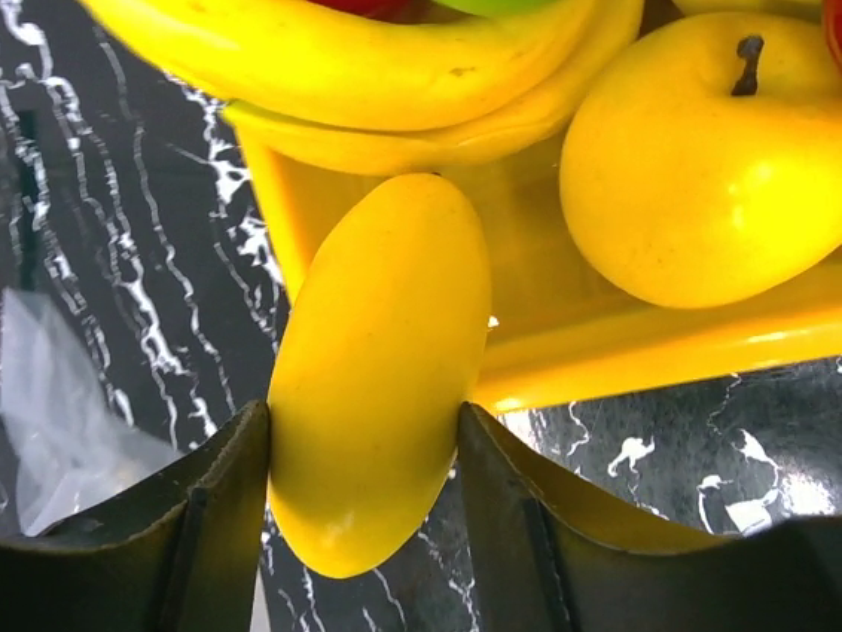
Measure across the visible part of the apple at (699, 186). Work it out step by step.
True span ≈ 7.6 cm
Edges: (699, 15), (699, 307)
Span in the image = 307 - 15 = 292 px
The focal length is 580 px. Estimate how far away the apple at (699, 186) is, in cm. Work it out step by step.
Distance = focal length * true span / span in the image = 580 * 7.6 / 292 = 15.1 cm
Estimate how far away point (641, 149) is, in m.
0.15
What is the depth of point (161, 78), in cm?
30.8
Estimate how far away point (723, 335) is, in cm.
16.0
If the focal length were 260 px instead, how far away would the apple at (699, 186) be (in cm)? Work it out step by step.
Distance = focal length * true span / span in the image = 260 * 7.6 / 292 = 6.8 cm
